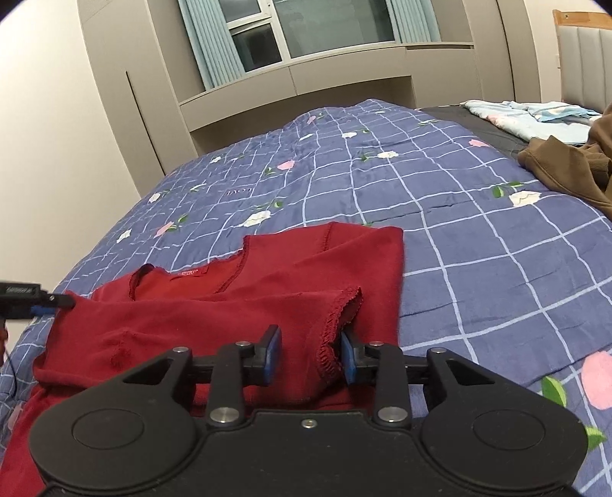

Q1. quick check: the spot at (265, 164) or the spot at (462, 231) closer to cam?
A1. spot at (462, 231)

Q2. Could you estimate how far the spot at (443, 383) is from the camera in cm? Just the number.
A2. 6.8

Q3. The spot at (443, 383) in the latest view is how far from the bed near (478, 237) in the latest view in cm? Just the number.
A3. 20.8

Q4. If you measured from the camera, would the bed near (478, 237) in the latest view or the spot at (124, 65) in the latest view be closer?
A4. bed near (478, 237) in the latest view

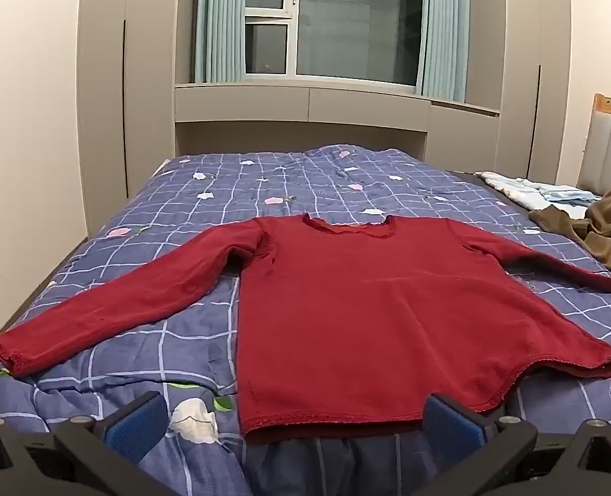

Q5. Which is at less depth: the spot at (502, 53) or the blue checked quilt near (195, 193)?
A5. blue checked quilt near (195, 193)

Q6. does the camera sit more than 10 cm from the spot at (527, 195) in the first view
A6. Yes

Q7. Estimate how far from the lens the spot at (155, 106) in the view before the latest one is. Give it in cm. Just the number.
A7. 138.7

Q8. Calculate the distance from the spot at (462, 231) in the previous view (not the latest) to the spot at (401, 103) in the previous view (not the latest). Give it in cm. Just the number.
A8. 159.8

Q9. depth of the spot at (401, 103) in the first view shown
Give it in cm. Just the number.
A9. 147.5

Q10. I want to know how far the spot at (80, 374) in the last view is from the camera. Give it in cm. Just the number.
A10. 29.8

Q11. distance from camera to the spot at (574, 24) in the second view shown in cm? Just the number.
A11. 188.0

